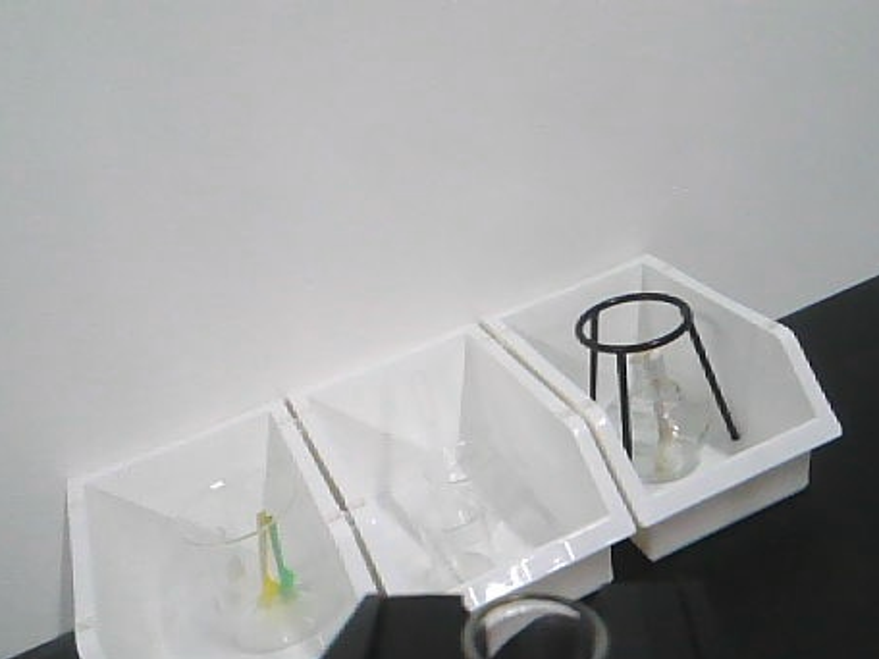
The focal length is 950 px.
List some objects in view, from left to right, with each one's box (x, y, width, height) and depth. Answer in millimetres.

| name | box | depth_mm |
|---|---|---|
| clear glass beaker | [177, 470, 149, 183] | 664 |
| white plastic bin | [291, 326, 343, 281] | 746 |
| white plastic bin | [482, 256, 358, 303] | 658 |

